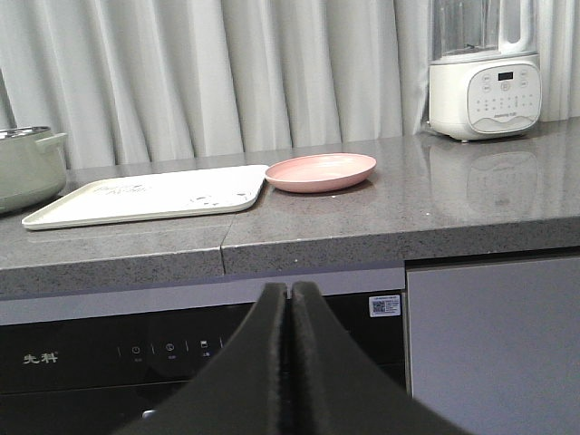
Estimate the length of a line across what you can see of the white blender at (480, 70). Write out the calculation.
Actual size ≈ 21.6 cm
Opposite edges: (430, 70), (538, 70)
Size in the image = 538 - 430 = 108 px
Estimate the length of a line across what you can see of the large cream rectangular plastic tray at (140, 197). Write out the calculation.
Actual size ≈ 37.9 cm
Opposite edges: (47, 206), (261, 186)
Size in the image = √((261 - 47)² + (206 - 186)²) = 215 px
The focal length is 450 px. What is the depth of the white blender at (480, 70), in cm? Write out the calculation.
Distance = focal length · actual size / size in the image = 450 · 21.6 / 108 = 90.0 cm
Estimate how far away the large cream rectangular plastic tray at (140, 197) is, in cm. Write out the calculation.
Distance = focal length · actual size / size in the image = 450 · 37.9 / 215 = 79.3 cm
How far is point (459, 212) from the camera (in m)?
0.581
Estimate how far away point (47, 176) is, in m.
0.848
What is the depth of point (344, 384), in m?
0.072
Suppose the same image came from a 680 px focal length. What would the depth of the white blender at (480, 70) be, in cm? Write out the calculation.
Distance = focal length · actual size / size in the image = 680 · 21.6 / 108 = 136.0 cm
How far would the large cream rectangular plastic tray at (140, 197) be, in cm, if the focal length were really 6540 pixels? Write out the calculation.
Distance = focal length · actual size / size in the image = 6540 · 37.9 / 215 = 1152.9 cm
